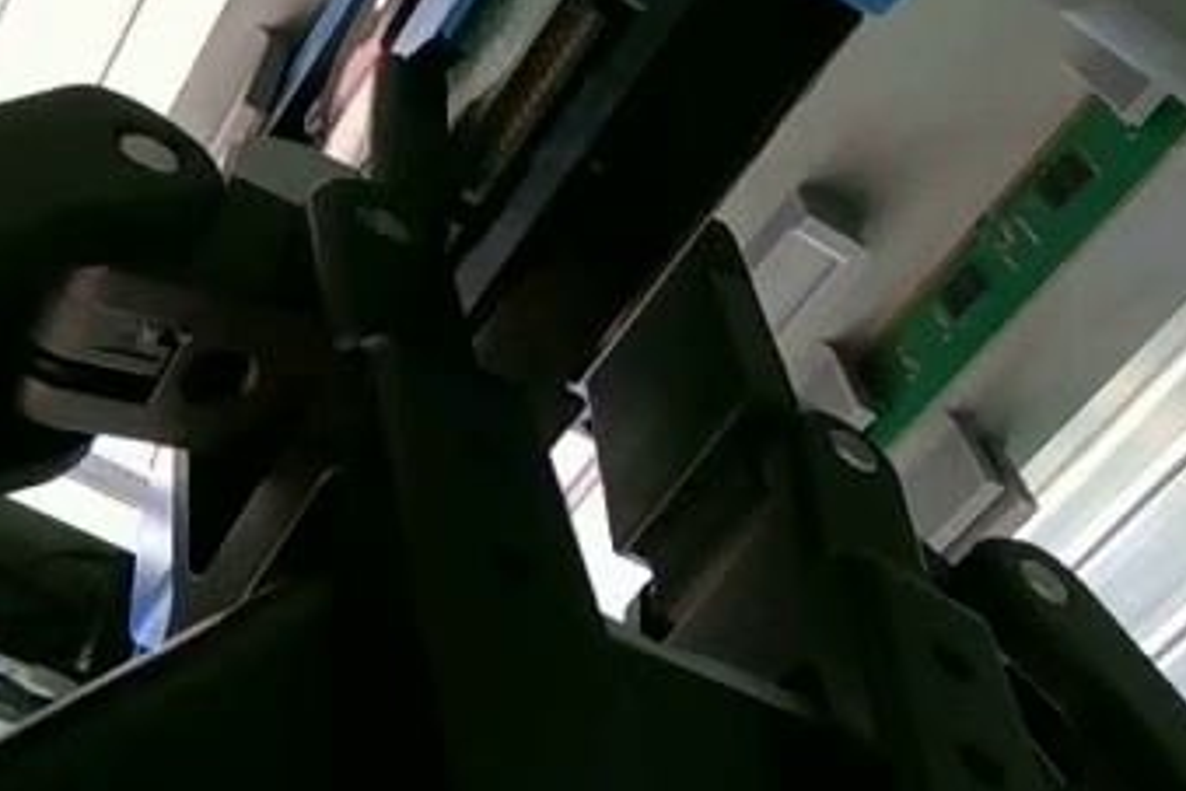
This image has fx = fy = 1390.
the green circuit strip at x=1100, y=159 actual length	7.5 cm.
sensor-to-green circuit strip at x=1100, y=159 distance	26.5 cm.
